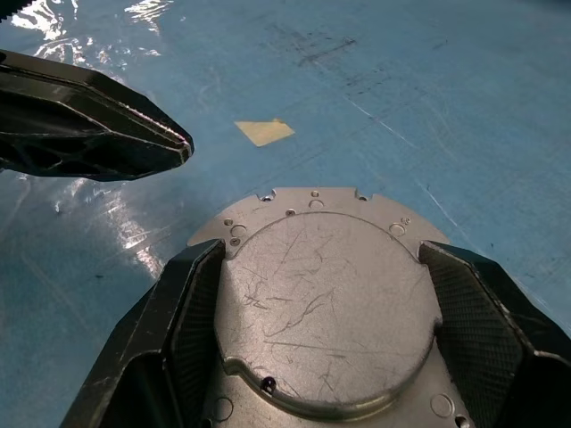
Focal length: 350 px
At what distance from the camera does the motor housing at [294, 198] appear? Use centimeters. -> Roughly 12.1 cm
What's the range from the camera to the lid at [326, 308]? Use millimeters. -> Roughly 86 mm
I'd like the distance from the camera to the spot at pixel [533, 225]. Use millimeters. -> Roughly 157 mm
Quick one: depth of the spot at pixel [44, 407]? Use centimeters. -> Roughly 12.5 cm
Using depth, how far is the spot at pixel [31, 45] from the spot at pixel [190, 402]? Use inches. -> Roughly 13.8 in
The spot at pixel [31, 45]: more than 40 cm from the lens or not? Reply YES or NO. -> NO
